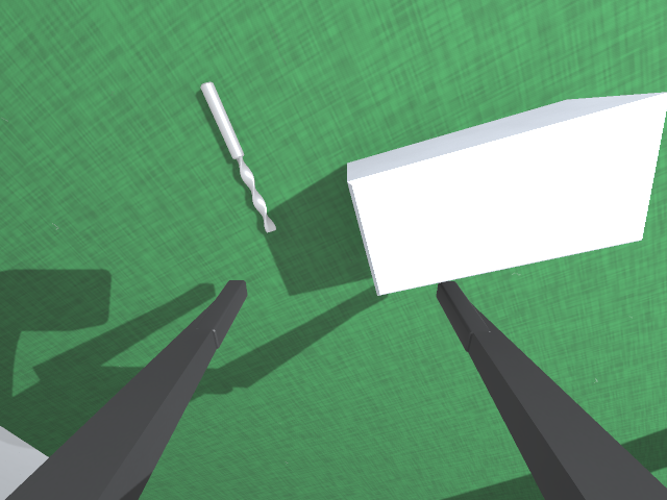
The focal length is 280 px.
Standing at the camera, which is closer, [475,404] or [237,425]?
[475,404]

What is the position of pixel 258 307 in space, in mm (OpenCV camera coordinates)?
(-51, 40, 193)

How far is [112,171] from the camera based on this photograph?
15.6cm

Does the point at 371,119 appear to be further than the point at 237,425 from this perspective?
No

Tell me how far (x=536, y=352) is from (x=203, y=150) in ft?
0.83

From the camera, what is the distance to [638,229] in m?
0.11

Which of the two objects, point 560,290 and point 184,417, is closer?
point 560,290

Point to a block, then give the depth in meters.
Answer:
(509,191), 0.104 meters

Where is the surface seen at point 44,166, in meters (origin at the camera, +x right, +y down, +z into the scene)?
(-0.161, -0.047, 0.157)

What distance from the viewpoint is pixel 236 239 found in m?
0.17

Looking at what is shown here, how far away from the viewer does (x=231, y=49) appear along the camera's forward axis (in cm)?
13.0

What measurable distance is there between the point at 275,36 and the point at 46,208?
6.58 inches

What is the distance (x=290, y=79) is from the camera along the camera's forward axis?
0.439ft

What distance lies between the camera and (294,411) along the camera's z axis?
23.9 centimetres

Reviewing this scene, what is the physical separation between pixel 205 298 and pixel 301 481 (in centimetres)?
23.0

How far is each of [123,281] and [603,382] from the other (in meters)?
0.35

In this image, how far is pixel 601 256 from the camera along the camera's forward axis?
0.17 m

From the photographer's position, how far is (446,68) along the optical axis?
0.13 metres
